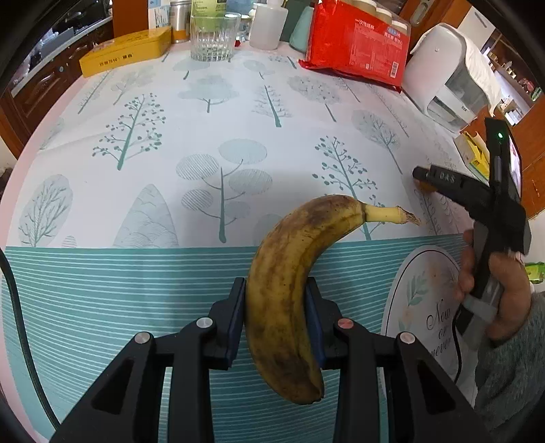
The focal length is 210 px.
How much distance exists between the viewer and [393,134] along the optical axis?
0.269 metres

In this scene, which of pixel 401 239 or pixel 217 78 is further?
pixel 217 78

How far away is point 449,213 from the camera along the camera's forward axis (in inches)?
9.30

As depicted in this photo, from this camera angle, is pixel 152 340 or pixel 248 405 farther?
pixel 248 405

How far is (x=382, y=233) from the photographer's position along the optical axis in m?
0.184

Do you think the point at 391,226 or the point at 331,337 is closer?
the point at 331,337

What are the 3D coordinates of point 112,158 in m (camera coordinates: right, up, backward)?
(-0.153, 0.070, -0.150)

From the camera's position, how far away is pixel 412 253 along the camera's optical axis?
0.185m

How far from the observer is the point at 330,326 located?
76 mm

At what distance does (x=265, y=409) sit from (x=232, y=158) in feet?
0.665

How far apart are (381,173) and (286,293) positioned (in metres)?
0.197

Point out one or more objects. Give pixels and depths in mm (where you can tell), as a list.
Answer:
- grey knitted sleeve [511, 367]
- spotted banana [292, 290]: 99 mm

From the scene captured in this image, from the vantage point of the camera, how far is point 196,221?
148 mm

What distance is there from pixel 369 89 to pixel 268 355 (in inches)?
18.68

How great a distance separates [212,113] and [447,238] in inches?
13.28

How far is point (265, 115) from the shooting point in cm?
20.9

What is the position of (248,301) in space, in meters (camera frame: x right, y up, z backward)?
(-0.011, -0.035, -0.100)

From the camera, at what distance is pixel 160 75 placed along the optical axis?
0.213 metres
